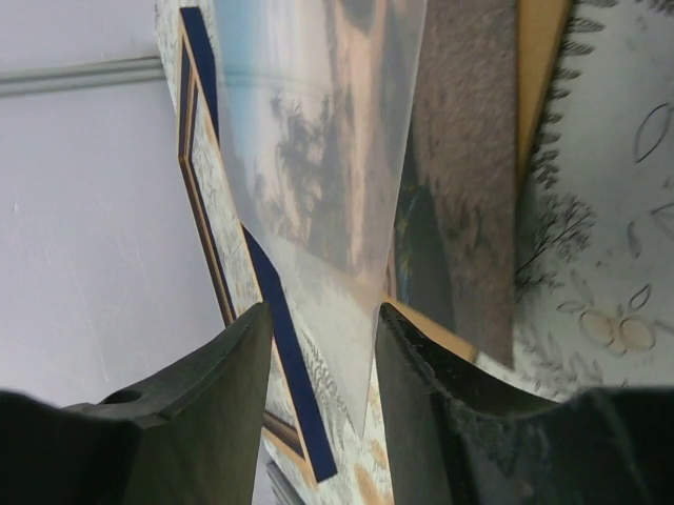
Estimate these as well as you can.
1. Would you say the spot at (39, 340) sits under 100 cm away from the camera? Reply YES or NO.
YES
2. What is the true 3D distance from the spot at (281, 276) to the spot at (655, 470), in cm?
36.1
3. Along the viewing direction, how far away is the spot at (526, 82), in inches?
4.5
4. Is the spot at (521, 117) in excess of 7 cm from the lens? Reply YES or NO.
YES
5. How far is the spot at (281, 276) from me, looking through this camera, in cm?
38.5
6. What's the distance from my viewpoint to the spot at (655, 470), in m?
0.030
